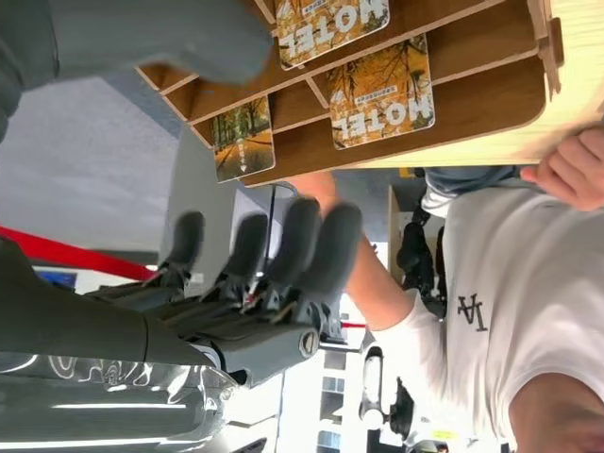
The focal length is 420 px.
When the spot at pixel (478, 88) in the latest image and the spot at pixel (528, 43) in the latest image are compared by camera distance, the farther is the spot at pixel (478, 88) in the latest image.
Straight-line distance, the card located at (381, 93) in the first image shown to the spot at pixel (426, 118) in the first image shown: 1.0 inches.
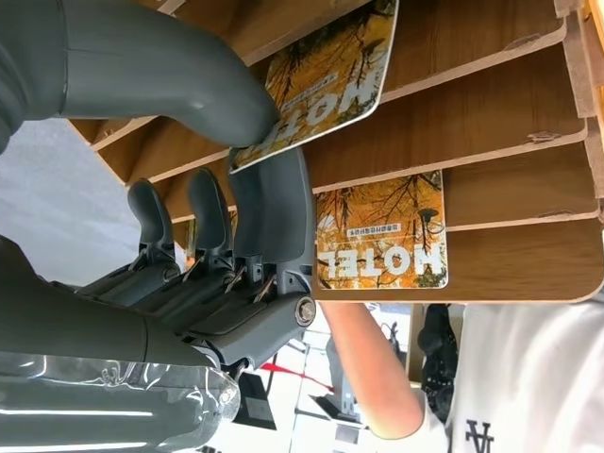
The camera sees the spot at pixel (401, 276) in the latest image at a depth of 5.8 inches.
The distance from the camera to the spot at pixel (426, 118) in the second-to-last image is 7.0 inches.
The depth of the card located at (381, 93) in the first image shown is 7.5 inches.
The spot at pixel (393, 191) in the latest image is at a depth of 6.2 inches.
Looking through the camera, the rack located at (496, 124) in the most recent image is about 4.7 inches away.
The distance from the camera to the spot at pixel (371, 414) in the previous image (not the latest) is 51.6 inches.
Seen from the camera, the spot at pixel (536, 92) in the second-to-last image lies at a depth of 7.0 inches.
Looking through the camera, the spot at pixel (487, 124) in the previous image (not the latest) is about 7.4 inches away.
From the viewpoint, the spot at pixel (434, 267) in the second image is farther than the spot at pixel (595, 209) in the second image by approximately 0.9 inches.
